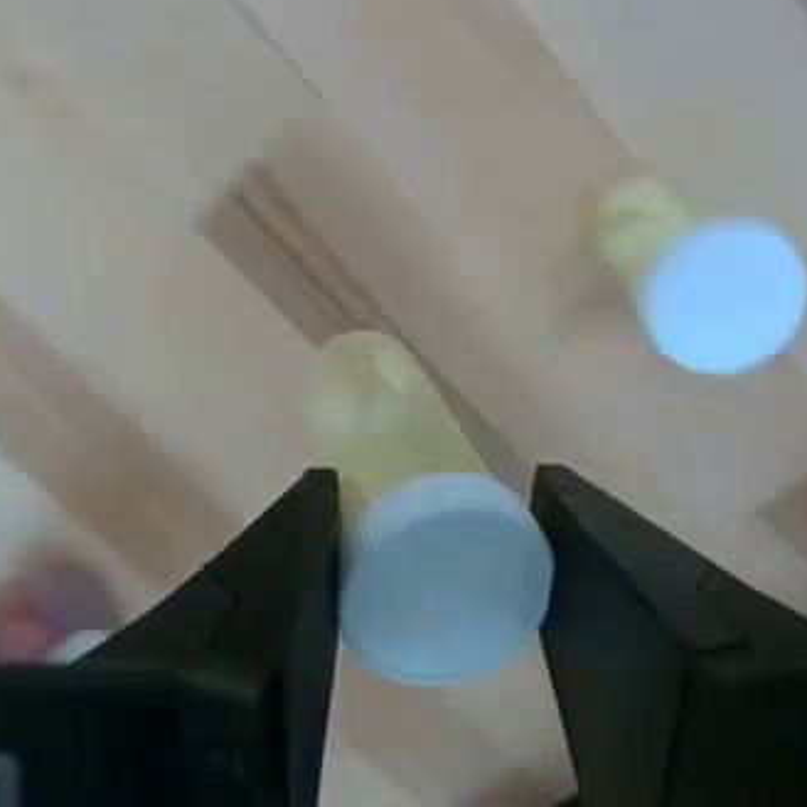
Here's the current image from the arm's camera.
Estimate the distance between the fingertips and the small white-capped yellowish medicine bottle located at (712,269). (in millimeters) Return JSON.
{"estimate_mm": 62}
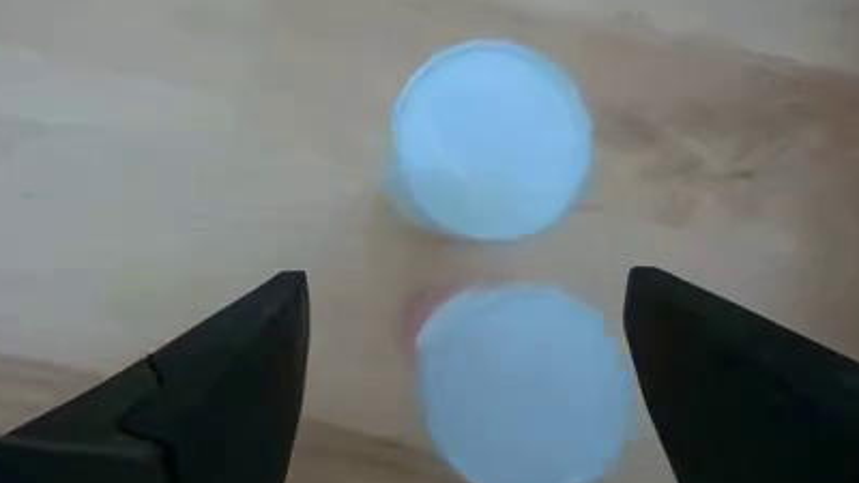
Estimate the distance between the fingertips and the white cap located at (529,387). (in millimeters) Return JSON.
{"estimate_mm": 24}
